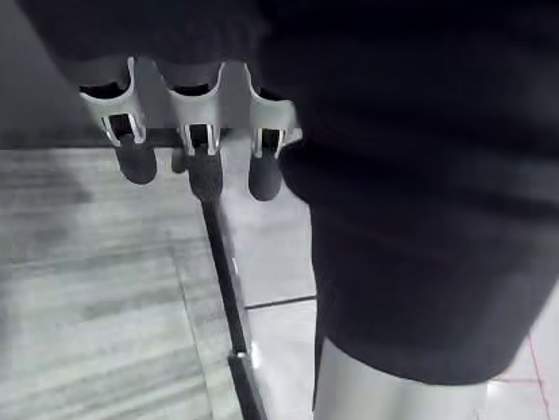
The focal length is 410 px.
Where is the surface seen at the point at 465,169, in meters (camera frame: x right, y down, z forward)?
(0.023, -0.005, 0.052)

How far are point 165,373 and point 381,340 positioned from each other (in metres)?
0.61

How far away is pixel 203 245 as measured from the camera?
687 millimetres

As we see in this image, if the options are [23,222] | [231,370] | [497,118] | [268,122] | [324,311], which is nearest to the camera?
[497,118]

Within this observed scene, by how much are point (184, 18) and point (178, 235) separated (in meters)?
0.62

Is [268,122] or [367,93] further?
[268,122]

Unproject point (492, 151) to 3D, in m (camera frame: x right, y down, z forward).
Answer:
(0.026, -0.007, 0.050)

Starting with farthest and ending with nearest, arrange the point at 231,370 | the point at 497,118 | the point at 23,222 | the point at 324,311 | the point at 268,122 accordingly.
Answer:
1. the point at 231,370
2. the point at 23,222
3. the point at 268,122
4. the point at 324,311
5. the point at 497,118

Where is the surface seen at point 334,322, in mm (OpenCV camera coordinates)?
(9, 19, 69)

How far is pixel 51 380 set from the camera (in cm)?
52.1

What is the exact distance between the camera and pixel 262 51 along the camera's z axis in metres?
0.07

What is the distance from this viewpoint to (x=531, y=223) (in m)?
0.05

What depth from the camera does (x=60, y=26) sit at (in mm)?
85

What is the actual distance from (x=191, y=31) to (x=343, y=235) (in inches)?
1.86

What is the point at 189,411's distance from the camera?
0.61 meters

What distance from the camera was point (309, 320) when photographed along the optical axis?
619 mm

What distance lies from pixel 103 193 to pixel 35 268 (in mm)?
143

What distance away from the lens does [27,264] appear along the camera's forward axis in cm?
54.6

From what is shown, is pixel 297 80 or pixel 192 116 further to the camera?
pixel 192 116

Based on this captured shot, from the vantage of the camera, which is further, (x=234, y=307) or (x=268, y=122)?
(x=234, y=307)

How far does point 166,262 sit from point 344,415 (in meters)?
0.61

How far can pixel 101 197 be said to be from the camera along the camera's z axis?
62.6 centimetres

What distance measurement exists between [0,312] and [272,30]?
594 millimetres
